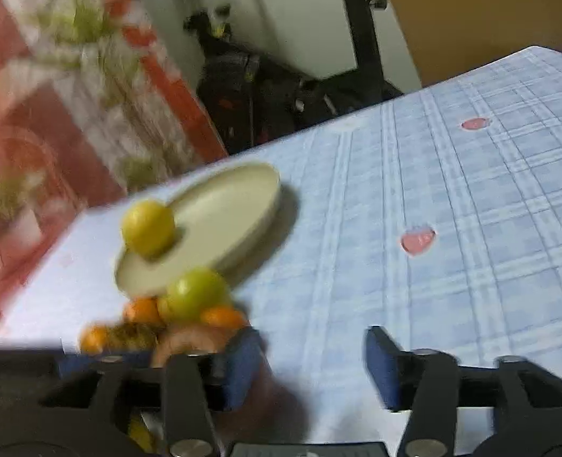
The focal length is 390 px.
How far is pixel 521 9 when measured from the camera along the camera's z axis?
0.395 meters

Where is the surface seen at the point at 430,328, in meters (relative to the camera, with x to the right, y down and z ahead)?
(0.081, 0.054, 0.200)

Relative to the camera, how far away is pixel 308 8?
1.229 metres

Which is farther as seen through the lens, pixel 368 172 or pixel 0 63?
pixel 0 63

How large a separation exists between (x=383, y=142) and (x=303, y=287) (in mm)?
193

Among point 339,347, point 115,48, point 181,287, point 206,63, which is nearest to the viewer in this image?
point 339,347

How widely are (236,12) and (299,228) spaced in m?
1.363

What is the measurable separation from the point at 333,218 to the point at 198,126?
3.498 ft

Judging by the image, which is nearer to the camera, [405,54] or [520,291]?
[520,291]

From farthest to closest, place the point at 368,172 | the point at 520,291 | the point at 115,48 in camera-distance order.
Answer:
the point at 115,48
the point at 368,172
the point at 520,291

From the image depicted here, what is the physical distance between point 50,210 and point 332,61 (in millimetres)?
1049

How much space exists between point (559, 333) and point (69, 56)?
1.229 meters

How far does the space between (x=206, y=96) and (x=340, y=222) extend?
3.901 ft

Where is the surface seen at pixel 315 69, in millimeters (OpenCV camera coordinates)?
(123, -590, 1395)

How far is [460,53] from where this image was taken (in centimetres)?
50.1

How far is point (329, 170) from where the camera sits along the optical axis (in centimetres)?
39.5

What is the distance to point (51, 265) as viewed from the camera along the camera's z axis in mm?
627

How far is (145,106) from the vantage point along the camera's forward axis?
1.151 m

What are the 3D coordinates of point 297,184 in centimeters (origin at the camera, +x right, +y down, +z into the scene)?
(1.6, -4.5, 40.5)

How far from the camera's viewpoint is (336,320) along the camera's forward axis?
23.9 cm

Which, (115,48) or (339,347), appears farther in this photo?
(115,48)

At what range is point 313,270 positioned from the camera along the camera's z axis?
0.287 metres

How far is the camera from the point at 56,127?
0.966 metres
